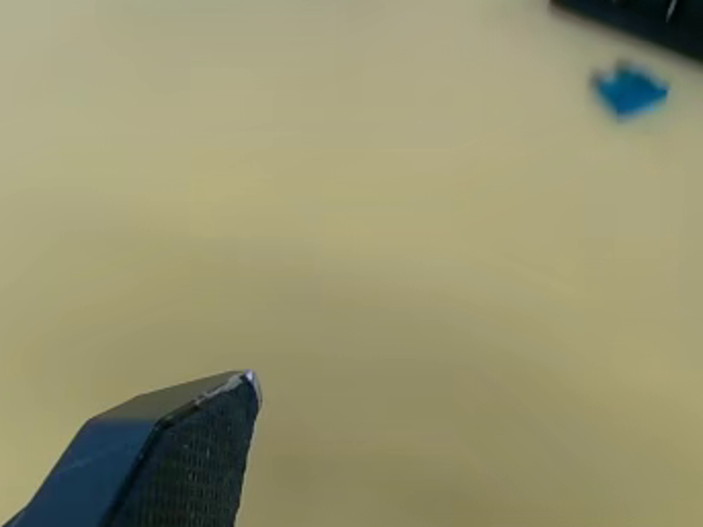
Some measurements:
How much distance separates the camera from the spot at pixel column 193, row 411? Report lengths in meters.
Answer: 0.082 meters or so.
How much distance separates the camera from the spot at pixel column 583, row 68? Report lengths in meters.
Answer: 0.249 meters or so.
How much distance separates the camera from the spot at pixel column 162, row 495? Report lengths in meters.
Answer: 0.072 meters or so.
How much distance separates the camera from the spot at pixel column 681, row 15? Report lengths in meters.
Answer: 0.238 meters or so.
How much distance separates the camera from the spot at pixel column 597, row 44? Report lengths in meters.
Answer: 0.254 meters or so.
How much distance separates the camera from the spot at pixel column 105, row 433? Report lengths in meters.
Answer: 0.074 meters or so.
